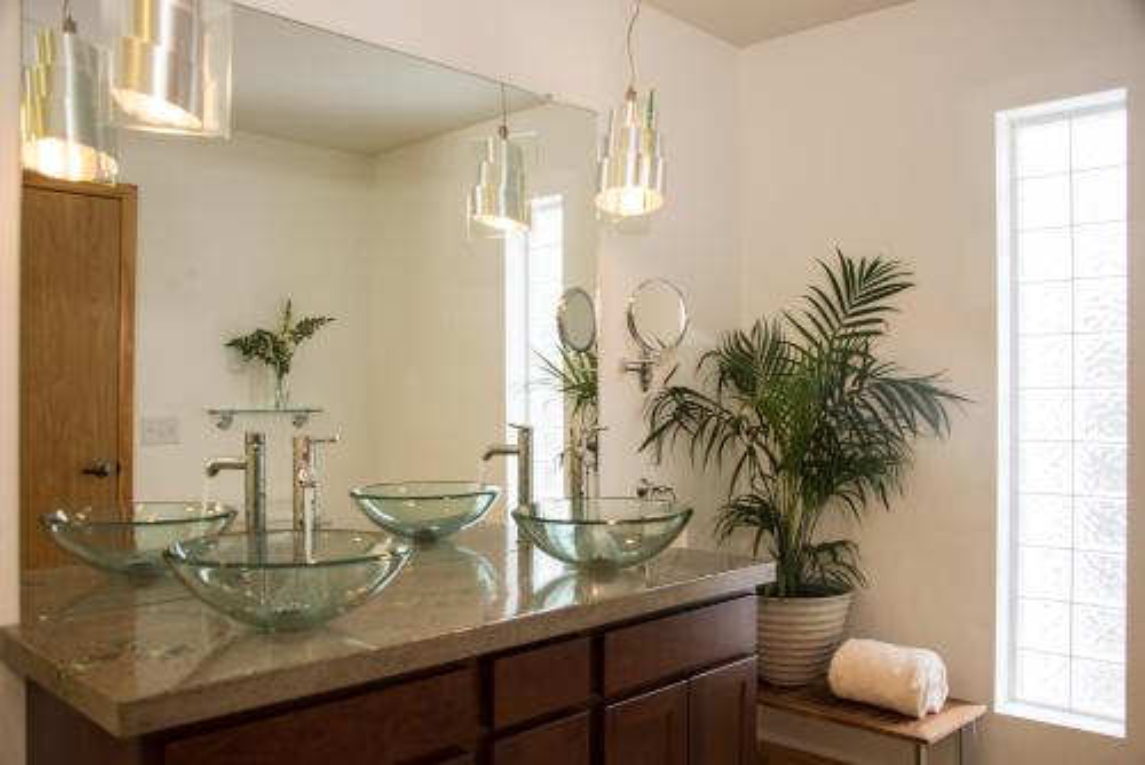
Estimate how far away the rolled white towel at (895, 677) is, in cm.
294.1
